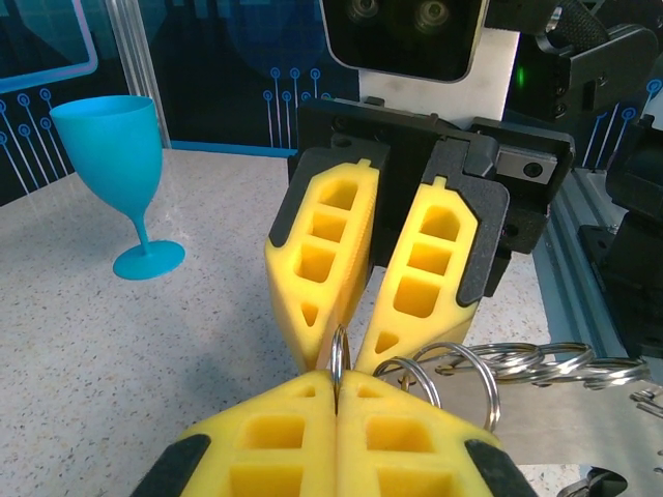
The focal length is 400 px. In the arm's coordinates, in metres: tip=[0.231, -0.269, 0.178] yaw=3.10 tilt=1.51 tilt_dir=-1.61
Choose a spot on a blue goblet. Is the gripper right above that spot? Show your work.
Blue goblet: at (109, 155)
Where the gripper would land: below the picture
Error right in the picture ≈ -0.196 m
Error up in the picture ≈ 0.267 m
Picture right, in the arm's axes = (cos(yaw), sin(yaw)) = (cos(3.10), sin(3.10)) = (-0.999, 0.042)
Picture up, in the arm's axes = (-sin(yaw), cos(yaw)) = (-0.042, -0.999)
Move = error right × picture right + error up × picture up = -0.196 × (-0.999, 0.042) + 0.267 × (-0.042, -0.999) = (0.185, -0.275) m
Goal = tip + move = (0.231, -0.269) + (0.185, -0.275) = (0.416, -0.544) m
Length of the move = √(0.185² + (-0.275)²) = 0.331 m
Lined up (within 0.02 m)? 0.331 ≥ 0.02, so no
